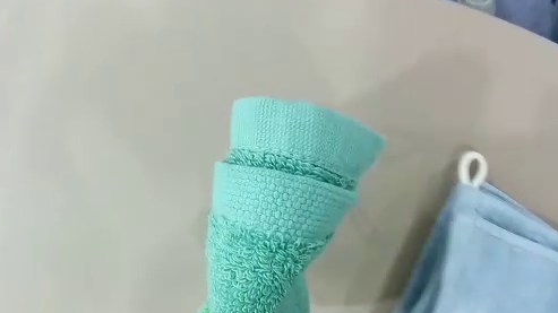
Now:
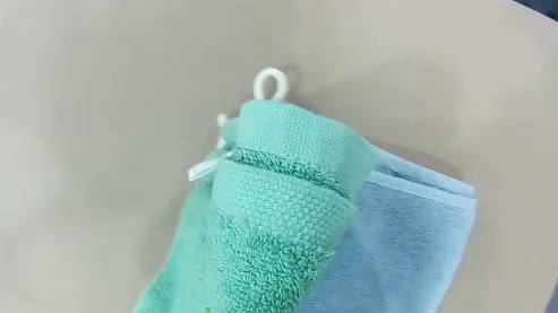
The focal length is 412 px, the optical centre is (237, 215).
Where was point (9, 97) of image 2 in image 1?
[166, 132]
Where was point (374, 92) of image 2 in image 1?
[550, 175]
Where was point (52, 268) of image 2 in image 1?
out of view
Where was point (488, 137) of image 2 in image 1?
out of view
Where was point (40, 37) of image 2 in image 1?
[205, 71]
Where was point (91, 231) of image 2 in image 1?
hidden
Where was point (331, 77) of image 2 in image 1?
[517, 158]
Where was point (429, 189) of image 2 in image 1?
out of view
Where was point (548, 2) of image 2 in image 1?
out of view
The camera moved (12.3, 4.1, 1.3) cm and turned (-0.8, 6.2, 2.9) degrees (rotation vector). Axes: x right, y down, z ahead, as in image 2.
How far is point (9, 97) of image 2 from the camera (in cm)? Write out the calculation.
In image 1: (166, 132)
Lens distortion: too large to triangulate
Depth by eye ≈ 37.7 cm
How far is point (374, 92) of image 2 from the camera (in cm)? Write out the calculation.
In image 1: (550, 175)
Lens distortion: too large to triangulate
Depth by eye ≈ 27.6 cm
